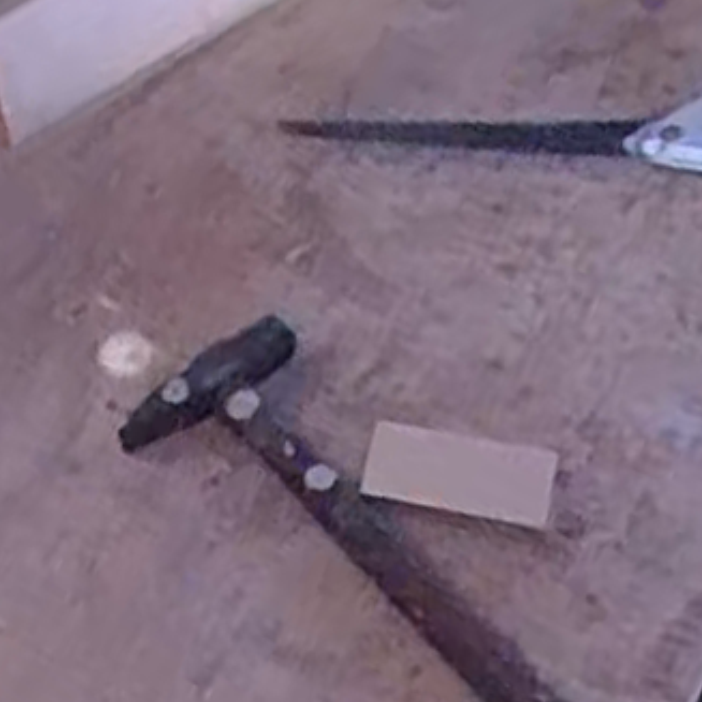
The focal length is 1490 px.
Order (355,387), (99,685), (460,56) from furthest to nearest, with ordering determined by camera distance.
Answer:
(460,56), (355,387), (99,685)

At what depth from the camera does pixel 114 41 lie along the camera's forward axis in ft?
2.67

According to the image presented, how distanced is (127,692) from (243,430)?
136mm

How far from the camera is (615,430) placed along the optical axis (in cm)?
72.9

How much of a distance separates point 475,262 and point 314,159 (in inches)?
4.13

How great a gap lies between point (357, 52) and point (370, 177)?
12.5cm

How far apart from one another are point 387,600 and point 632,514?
0.409 ft

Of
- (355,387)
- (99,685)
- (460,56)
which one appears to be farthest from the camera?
(460,56)

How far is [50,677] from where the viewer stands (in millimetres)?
664

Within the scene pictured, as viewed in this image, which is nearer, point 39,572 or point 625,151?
point 39,572

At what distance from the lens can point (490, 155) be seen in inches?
31.80

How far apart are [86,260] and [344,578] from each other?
0.23 meters

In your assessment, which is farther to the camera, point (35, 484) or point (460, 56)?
point (460, 56)

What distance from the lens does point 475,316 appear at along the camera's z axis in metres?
0.77

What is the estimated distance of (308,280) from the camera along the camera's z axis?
775 mm

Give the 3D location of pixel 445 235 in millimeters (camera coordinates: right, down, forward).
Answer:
(50, -62, 795)

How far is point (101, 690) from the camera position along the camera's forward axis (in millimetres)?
661

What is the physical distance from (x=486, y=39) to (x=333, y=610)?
404 mm

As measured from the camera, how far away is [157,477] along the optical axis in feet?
2.34

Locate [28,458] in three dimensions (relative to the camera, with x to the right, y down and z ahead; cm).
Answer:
(-16.0, 5.3, 73.1)

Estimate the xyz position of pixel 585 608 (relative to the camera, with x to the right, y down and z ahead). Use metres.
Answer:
(0.105, 0.116, 0.680)

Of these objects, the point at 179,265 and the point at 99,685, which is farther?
the point at 179,265

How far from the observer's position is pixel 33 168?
827 millimetres
